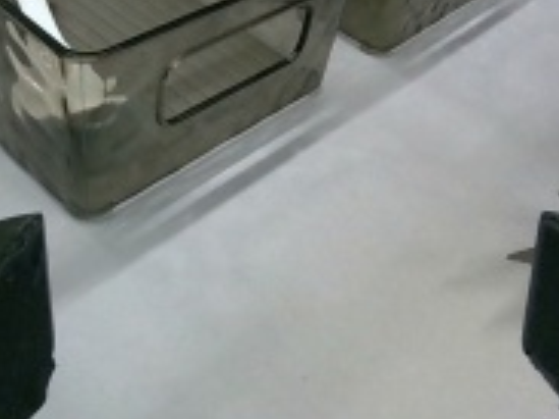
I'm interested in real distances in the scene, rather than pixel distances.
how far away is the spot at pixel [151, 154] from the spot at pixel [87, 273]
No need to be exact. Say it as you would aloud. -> Fifty-one millimetres
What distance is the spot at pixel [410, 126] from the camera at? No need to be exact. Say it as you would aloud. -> Three hundred twenty-eight millimetres
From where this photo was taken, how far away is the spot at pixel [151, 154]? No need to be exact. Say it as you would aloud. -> Two hundred fifty-two millimetres
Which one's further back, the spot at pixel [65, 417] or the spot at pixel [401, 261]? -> The spot at pixel [401, 261]
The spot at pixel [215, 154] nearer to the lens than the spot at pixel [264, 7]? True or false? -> False
